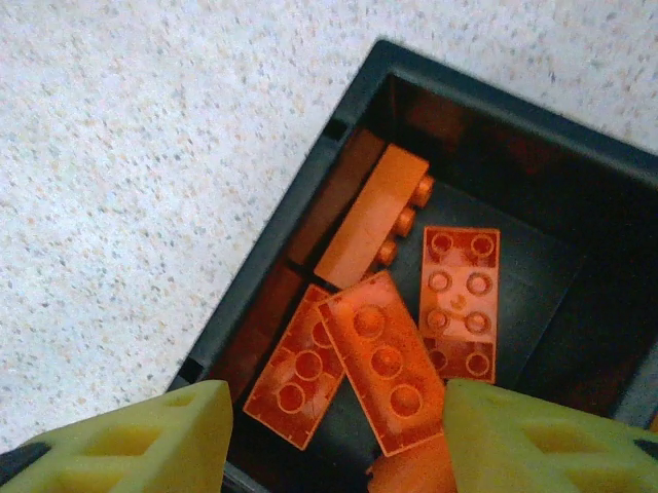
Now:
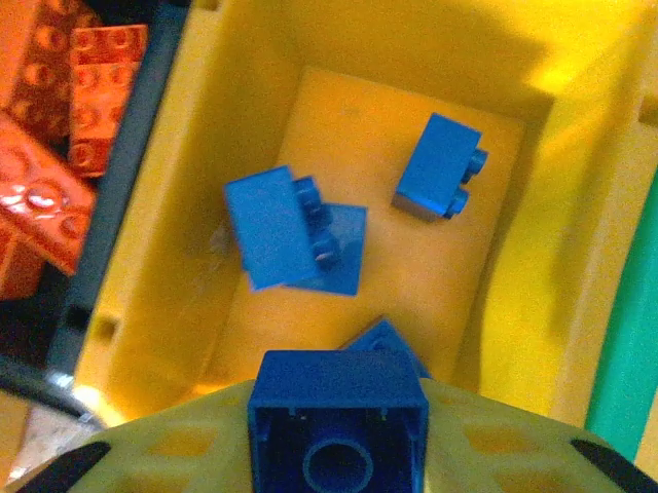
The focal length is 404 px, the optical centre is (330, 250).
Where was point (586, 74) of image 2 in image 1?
out of view
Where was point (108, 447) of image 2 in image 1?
on the gripper
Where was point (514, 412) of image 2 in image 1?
on the gripper
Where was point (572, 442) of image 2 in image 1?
on the gripper
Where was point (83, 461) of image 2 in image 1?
on the gripper
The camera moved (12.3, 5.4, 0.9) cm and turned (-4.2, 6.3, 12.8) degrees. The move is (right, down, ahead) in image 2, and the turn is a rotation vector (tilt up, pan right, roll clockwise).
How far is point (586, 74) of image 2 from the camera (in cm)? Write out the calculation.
In image 1: out of view, so can't triangulate
Estimated depth ~ 12.0 cm
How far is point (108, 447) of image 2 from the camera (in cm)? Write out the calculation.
In image 1: it moves with the camera, so can't triangulate
Estimated depth ~ 6.2 cm
